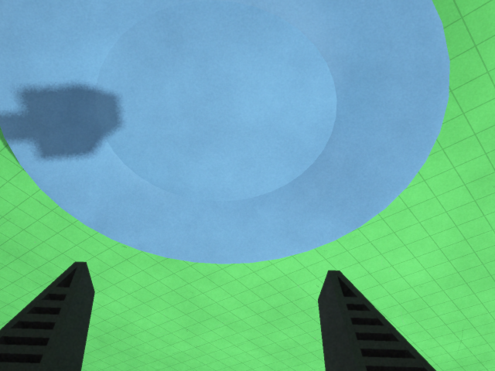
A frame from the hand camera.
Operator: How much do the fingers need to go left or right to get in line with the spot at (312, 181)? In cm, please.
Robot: 5cm to the right
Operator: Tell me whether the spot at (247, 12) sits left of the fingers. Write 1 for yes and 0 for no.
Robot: 0
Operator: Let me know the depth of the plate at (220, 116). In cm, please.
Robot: approximately 20cm
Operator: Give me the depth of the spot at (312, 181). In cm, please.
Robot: approximately 22cm
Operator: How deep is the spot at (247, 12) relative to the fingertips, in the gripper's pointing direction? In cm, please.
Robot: approximately 9cm
